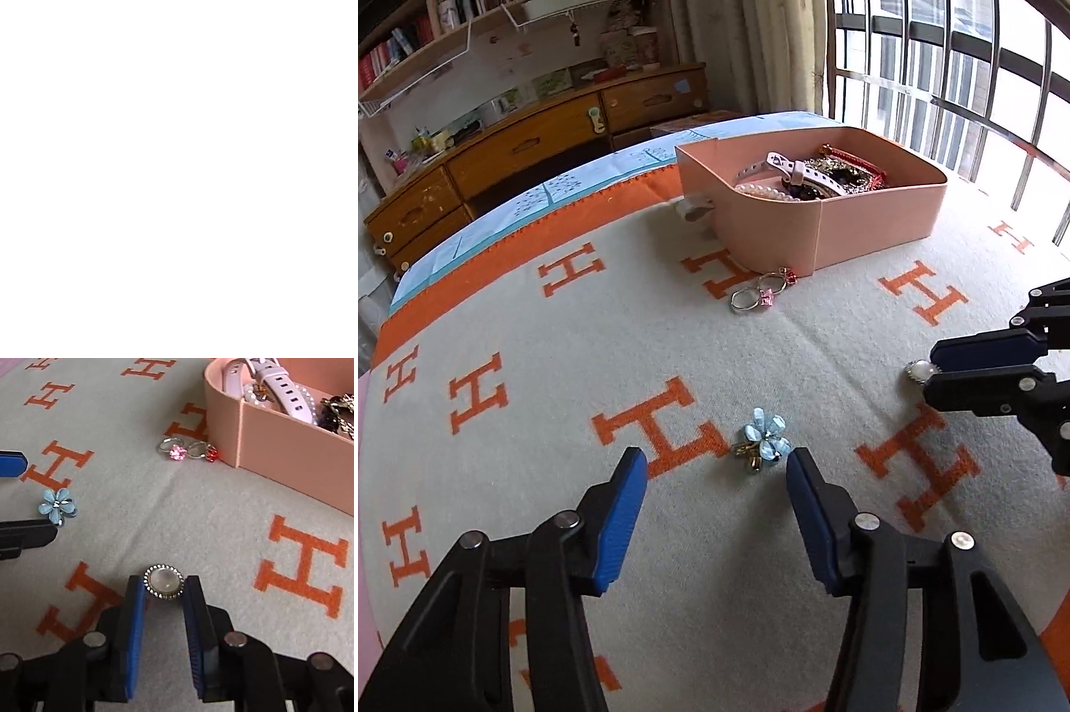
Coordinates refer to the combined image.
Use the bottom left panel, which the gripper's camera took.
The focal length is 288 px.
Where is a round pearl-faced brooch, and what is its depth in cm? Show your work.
Location: (163, 582)
Opposite edges: (158, 598), (168, 565)
Apparent size = sqrt((168 - 158)^2 + (598 - 565)^2) = 34 px
Actual size: about 1.6 cm
Distance from the camera = focal length * actual size / apparent size = 288 * 1.6 / 34 = 13.6 cm
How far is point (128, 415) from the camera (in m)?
0.22
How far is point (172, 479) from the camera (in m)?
0.17
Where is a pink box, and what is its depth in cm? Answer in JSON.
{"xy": [340, 462], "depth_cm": 12.2}
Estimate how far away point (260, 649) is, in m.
0.07
